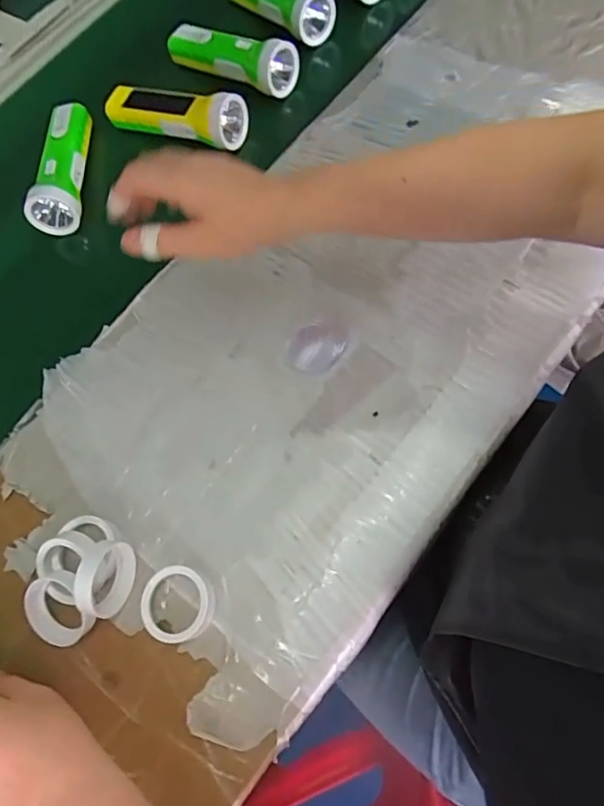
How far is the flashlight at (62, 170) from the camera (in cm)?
54.0
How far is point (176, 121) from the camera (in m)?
0.52
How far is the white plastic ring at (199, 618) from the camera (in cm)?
39.0
